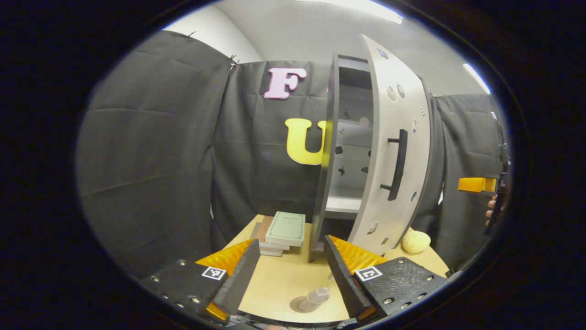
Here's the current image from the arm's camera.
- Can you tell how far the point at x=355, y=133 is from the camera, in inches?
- 28.2 inches
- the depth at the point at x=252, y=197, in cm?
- 100.5 centimetres
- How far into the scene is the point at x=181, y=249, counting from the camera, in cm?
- 63.8 centimetres
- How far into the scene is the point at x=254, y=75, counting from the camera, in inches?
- 38.4 inches
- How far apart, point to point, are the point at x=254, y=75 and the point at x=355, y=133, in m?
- 0.969 metres
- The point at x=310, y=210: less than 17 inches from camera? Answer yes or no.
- no
